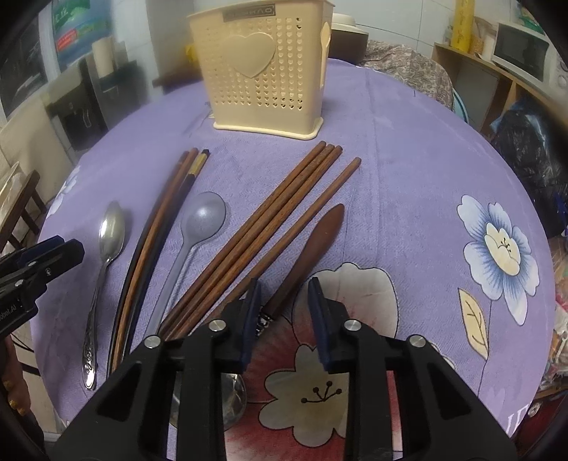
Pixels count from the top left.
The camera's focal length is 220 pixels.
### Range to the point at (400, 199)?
0.168 metres

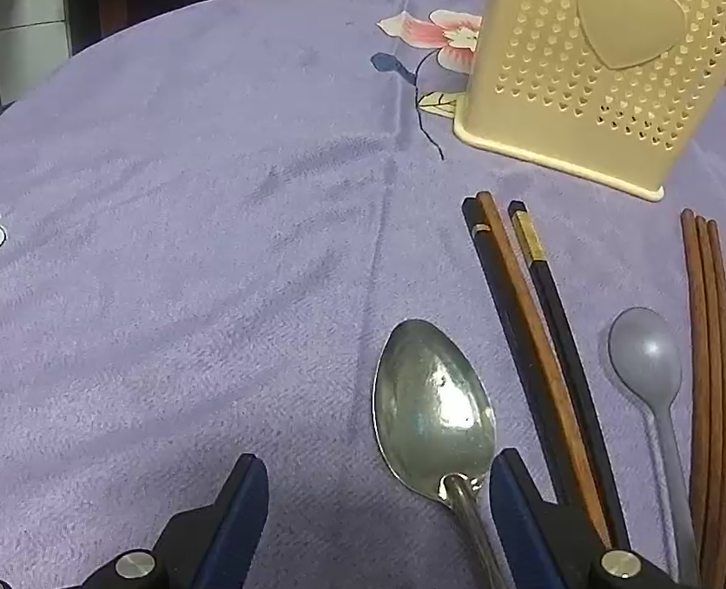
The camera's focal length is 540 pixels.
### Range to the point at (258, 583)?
0.123 metres

